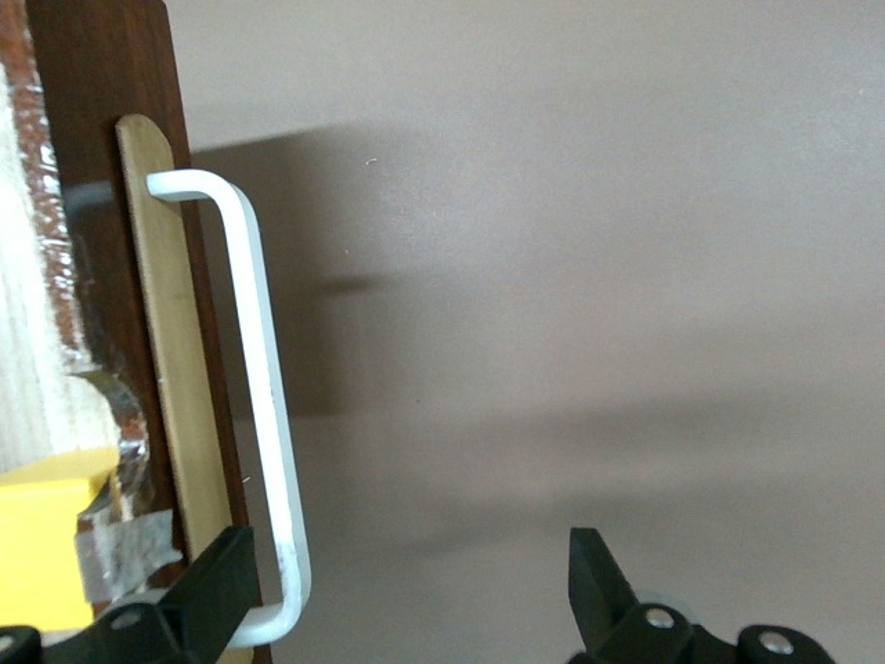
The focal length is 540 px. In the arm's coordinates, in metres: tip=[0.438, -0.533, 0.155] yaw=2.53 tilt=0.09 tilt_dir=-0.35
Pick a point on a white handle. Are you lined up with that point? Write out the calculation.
White handle: pixel (266, 623)
Going straight down, the gripper lands at: (453, 409)
Gap right in the picture ~ -0.055 m
Gap up in the picture ~ -0.038 m
Picture right, in the arm's axes = (cos(yaw), sin(yaw)) = (cos(2.53), sin(2.53)) = (-0.819, 0.574)
Picture up, in the arm's axes = (-sin(yaw), cos(yaw)) = (-0.574, -0.819)
Move = gap right * picture right + gap up * picture up = -0.055 * (-0.819, 0.574) + (-0.038) * (-0.574, -0.819) = (0.067, 0.000) m
Goal = tip + move = (0.438, -0.533) + (0.067, 0.000) = (0.505, -0.533) m
Distance to move = sqrt(0.067**2 + 0.000**2) = 0.067 m
Lined up (within 0.02 m)? 0.067 >= 0.02, so no
